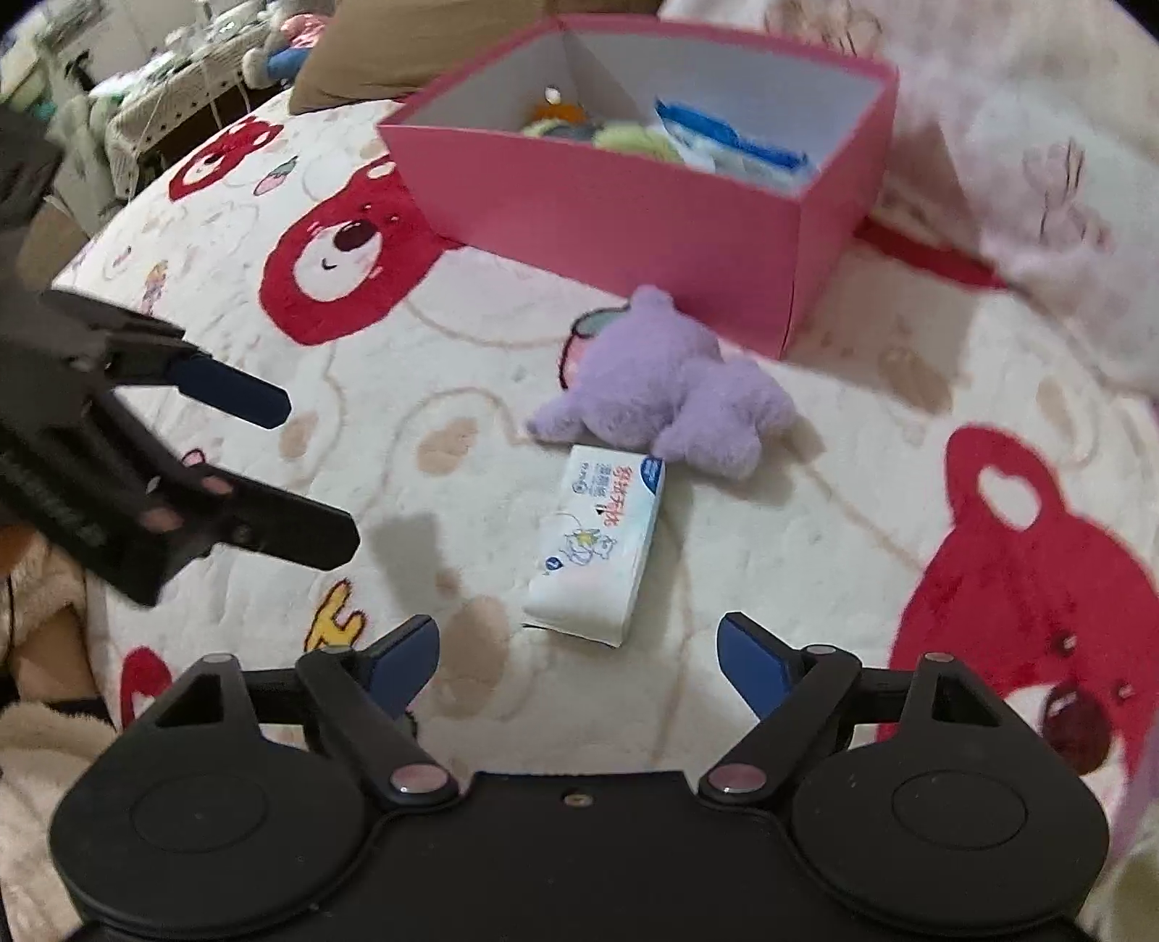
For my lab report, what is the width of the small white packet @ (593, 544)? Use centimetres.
4.6 cm.
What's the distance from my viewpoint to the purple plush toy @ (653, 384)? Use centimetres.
22.9 cm.
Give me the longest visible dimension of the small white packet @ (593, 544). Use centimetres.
8.0 cm.
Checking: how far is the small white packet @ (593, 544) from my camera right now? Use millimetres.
218 mm.
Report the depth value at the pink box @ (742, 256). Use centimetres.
21.4 cm.
